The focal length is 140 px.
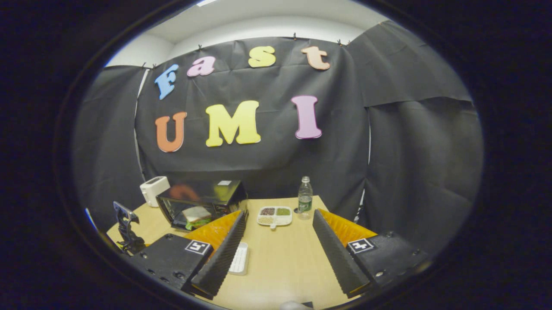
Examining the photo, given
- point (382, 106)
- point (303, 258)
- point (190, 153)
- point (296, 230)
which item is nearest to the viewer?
point (303, 258)

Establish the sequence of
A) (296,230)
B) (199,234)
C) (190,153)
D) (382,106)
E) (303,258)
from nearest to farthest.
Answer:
(199,234)
(303,258)
(296,230)
(382,106)
(190,153)

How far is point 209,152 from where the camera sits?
796mm

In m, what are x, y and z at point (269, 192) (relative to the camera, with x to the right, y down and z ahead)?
(-0.044, 0.240, 0.830)

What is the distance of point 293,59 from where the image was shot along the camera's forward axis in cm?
69.6

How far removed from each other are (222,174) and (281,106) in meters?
0.588

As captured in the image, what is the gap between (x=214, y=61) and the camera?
67.8cm

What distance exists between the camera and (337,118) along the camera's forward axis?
2.523 feet

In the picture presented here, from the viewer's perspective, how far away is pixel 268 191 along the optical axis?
830mm

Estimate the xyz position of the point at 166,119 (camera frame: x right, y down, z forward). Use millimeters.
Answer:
(-794, -314, 714)

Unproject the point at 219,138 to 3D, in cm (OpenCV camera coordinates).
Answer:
(-35.0, -13.6, 78.9)

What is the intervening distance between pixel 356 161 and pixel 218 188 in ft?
2.697

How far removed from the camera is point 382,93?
53.1 centimetres

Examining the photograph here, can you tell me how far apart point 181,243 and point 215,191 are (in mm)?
448

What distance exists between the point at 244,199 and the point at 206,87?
82.7cm

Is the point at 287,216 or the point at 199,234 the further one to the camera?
the point at 287,216

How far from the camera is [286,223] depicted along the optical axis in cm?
52.4

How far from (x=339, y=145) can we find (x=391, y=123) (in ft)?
1.228

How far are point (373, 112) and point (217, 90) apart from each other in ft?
3.306

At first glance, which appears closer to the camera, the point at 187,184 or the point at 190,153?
the point at 187,184

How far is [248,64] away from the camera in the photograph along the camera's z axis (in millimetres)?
701

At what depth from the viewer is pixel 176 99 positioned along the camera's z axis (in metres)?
0.712

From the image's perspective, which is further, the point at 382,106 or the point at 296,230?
the point at 382,106
